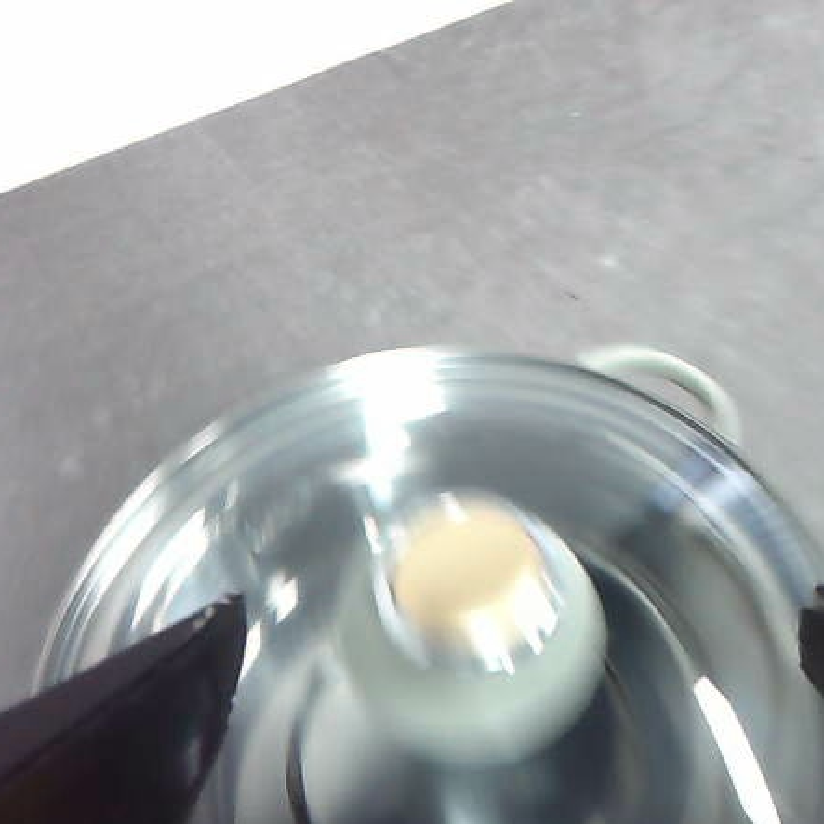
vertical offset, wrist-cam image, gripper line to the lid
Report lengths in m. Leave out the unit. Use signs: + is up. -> -0.141
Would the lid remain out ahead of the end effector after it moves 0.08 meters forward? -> Yes
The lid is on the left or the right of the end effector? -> right
